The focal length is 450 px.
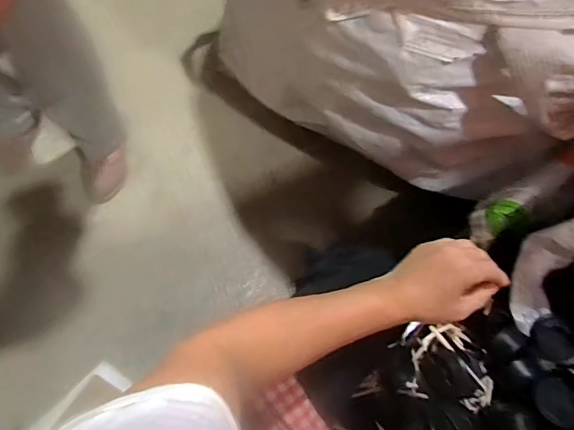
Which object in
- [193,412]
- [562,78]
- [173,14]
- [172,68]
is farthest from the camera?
[173,14]

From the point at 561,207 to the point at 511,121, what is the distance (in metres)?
0.265

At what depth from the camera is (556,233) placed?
64.8 centimetres

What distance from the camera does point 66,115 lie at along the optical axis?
897 millimetres

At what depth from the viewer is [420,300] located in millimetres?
452

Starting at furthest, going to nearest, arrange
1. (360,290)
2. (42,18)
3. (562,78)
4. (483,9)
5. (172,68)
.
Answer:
(172,68) > (42,18) > (562,78) > (483,9) > (360,290)

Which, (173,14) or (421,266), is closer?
(421,266)

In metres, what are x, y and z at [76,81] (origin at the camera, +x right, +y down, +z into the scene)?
(-0.414, -0.263, 0.852)

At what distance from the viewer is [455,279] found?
1.492 ft

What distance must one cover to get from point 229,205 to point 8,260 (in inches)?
17.78

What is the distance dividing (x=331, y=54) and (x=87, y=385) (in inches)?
23.51

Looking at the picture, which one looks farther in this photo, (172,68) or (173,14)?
(173,14)

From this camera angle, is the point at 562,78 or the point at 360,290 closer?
the point at 360,290

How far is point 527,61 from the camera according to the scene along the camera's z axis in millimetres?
593

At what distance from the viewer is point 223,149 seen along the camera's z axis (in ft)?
3.586

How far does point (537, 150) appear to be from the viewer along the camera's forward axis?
872mm

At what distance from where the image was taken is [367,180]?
1.042 m

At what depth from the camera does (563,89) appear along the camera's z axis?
0.672 metres

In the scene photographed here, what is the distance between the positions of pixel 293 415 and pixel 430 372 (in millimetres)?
341

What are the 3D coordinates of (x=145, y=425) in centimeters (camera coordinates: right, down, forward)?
(-7.5, 11.0, 24.1)

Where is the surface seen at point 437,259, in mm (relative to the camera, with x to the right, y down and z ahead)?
(148, 43, 457)

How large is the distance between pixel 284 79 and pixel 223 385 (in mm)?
671

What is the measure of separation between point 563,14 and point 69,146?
0.945 metres
